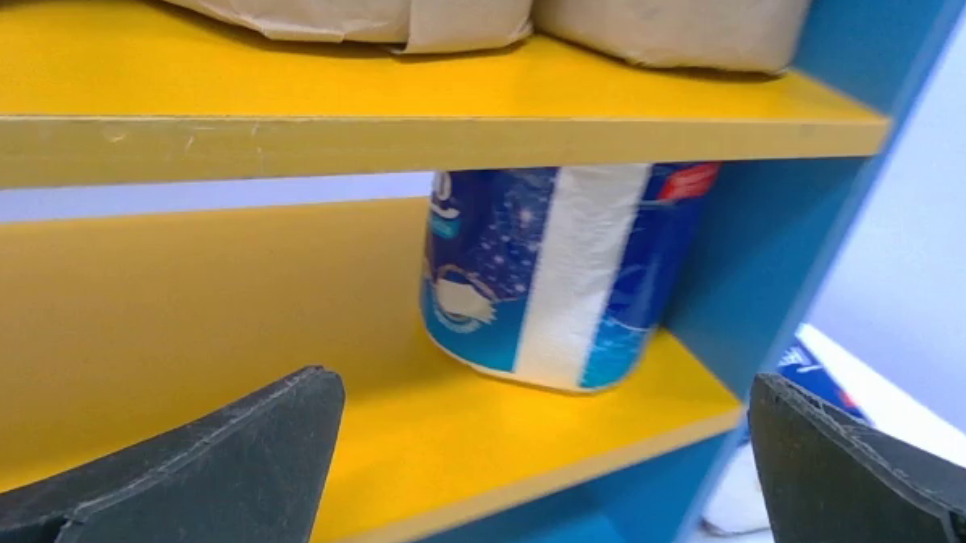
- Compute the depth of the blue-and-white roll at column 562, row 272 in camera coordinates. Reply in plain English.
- The z-distance from the camera to the blue-and-white roll at column 562, row 272 is 24.8 cm.
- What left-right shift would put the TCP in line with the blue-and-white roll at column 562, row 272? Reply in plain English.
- The lateral shift required before the jaws line up with the blue-and-white roll at column 562, row 272 is 0.3 cm to the right.
